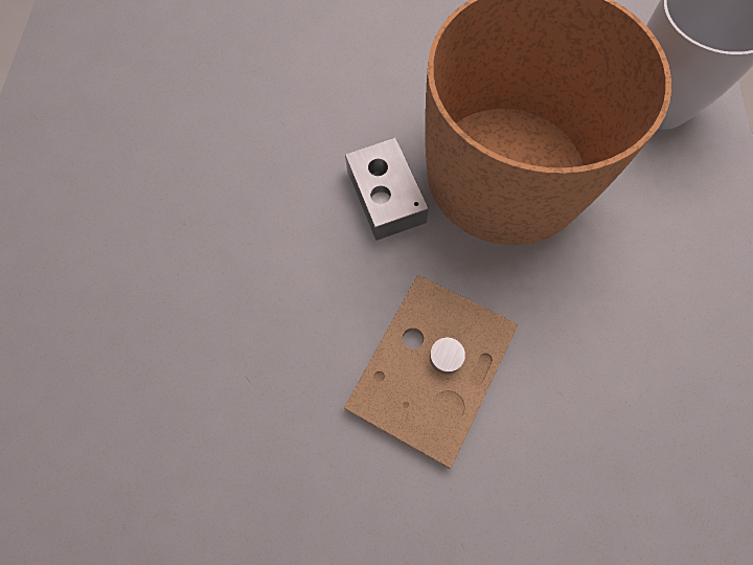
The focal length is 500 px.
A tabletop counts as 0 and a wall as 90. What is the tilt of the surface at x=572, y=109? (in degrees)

84

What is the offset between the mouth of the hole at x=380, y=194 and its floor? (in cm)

1

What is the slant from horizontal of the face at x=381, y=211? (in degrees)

0

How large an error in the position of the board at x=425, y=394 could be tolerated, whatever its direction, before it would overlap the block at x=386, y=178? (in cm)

5

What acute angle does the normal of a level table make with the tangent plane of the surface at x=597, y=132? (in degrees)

5

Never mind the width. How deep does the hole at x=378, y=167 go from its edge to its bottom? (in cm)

2

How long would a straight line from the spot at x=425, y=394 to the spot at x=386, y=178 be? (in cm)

20

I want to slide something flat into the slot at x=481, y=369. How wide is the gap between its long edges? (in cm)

1

